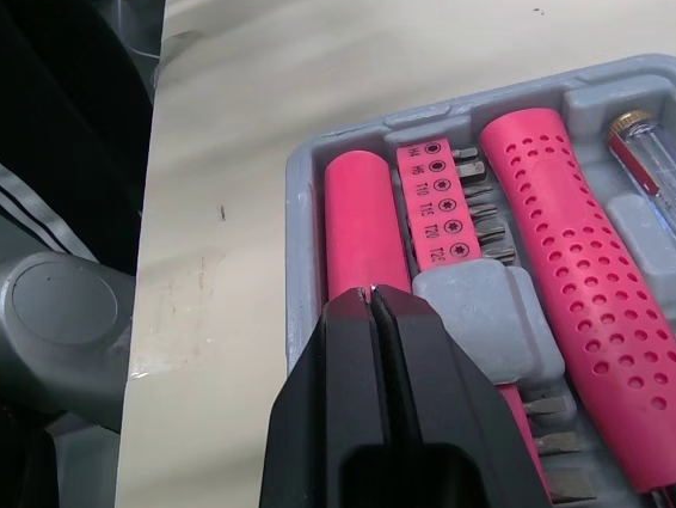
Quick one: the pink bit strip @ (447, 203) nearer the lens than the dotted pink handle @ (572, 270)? nope
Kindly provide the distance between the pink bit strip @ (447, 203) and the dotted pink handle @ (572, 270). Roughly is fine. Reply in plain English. I get 4 cm.
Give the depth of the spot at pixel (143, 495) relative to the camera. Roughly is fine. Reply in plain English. Maybe 12 cm.
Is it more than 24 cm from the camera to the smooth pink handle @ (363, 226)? nope
